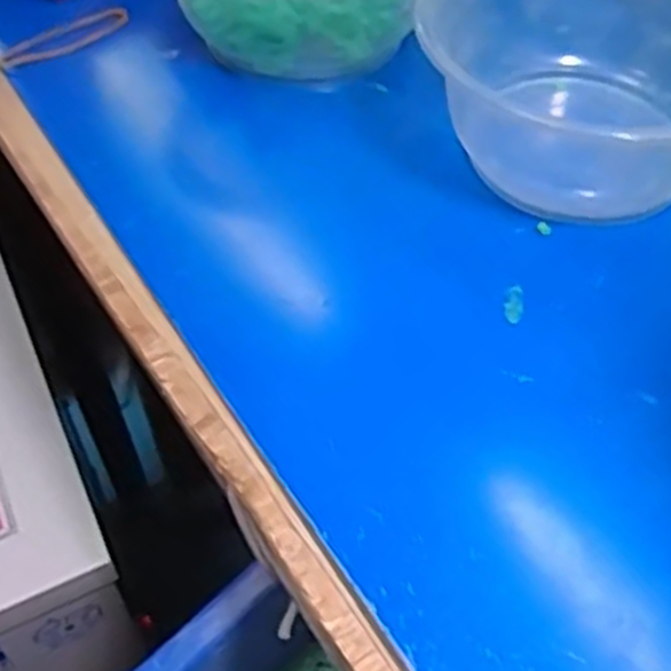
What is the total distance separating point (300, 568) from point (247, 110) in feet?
0.78

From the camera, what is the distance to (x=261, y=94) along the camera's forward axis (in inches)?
15.79

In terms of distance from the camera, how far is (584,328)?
29.7cm

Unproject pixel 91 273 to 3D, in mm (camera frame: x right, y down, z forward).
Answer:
(-84, -22, 321)

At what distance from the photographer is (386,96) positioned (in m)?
0.38

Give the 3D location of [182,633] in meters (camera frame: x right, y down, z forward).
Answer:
(-0.050, 0.098, 0.310)

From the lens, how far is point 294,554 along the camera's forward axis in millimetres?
252

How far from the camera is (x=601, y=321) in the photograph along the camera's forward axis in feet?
0.98

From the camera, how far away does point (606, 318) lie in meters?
0.30

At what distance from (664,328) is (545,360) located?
0.05 meters

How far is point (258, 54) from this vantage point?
38.3 centimetres

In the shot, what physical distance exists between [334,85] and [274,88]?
1.10 inches

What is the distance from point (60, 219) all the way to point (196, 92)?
12.5cm

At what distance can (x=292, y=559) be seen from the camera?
0.25 metres

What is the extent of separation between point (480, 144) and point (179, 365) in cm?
14.2

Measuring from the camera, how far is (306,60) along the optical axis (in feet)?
1.26

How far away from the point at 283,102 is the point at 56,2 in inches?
4.78

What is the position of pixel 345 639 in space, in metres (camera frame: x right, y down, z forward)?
(0.003, 0.079, 0.239)
